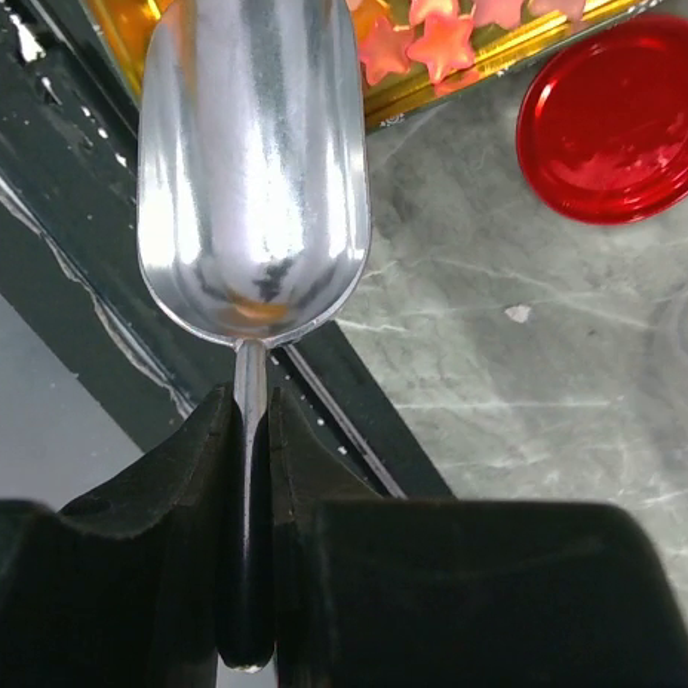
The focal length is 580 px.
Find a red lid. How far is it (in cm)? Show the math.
Position in the image: (629, 116)
Opposite edges: (588, 38), (671, 203)
Apparent span = √((671 - 588)² + (203 - 38)²) = 185 px
Real span ≈ 6.2 cm
Depth = focal length · real span / apparent span = 580 · 6.2 / 185 = 19.4 cm
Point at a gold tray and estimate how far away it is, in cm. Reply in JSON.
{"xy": [125, 9], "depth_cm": 19.6}
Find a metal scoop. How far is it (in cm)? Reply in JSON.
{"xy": [254, 217], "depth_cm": 13.4}
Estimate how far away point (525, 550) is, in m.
0.032
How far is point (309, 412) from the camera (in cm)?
30.2
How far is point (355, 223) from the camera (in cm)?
13.9
